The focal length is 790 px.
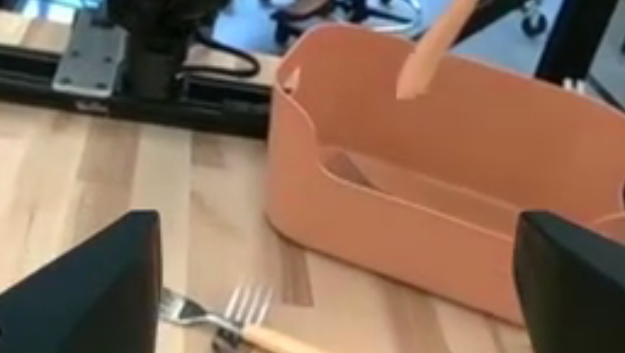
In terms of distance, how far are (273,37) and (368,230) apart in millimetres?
2167

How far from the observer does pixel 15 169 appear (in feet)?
1.90

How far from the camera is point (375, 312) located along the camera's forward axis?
0.55 meters

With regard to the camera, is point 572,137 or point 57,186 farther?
point 572,137

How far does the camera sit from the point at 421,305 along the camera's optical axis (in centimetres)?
56.6

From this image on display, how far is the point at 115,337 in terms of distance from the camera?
83mm

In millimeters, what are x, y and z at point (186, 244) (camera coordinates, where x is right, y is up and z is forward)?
(-90, -47, 557)

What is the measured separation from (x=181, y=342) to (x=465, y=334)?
19.7 cm

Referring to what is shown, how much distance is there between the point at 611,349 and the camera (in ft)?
0.28

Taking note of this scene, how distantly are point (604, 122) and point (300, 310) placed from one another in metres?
0.29

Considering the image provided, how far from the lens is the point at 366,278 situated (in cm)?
57.7

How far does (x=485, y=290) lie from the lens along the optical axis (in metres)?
0.56

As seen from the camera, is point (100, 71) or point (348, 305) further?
point (100, 71)

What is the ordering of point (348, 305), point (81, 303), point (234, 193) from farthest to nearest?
point (234, 193), point (348, 305), point (81, 303)

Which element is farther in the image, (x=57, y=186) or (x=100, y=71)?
(x=100, y=71)

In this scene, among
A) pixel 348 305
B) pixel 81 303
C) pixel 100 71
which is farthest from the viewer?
pixel 100 71

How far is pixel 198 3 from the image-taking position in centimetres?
63.1

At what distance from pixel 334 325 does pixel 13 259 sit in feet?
0.70

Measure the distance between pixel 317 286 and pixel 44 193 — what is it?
0.679ft

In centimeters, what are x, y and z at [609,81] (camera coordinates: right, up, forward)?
(126.4, 41.1, 341.8)

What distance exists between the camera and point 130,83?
2.248 ft

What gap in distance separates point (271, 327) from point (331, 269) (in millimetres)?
81

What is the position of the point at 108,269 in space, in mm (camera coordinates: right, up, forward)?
(-22, -10, 85)
